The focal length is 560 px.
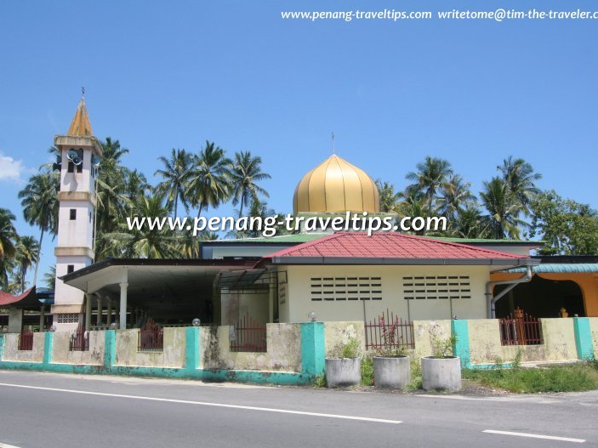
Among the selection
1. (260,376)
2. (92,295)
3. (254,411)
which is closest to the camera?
(254,411)

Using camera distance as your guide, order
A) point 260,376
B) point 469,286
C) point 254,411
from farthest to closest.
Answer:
point 469,286 > point 260,376 > point 254,411

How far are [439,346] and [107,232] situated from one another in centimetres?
4052

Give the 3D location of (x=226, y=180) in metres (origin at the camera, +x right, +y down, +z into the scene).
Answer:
(-5.99, -3.59, 46.63)

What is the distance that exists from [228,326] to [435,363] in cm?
530

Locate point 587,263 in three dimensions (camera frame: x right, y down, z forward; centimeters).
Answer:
(1072, 146, 2122)

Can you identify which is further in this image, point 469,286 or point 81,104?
point 81,104

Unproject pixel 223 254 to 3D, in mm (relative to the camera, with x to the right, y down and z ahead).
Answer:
(-2976, 1203, 22110)

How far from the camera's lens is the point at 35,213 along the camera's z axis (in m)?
51.0

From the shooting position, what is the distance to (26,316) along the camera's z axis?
41.6 metres

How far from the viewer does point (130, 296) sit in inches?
1105

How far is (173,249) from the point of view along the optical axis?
135 feet

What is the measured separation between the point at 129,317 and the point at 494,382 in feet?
108

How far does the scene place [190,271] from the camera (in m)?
18.8

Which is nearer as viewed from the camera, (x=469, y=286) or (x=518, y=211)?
(x=469, y=286)

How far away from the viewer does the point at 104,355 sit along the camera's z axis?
16.7 meters

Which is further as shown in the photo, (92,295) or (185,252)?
(185,252)

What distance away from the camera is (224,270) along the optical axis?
1870 cm

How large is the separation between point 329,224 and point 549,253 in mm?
22987

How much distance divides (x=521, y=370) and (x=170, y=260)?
9959 millimetres

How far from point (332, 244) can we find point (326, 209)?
695cm

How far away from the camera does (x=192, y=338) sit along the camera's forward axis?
14.4m

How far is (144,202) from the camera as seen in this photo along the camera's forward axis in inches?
1546
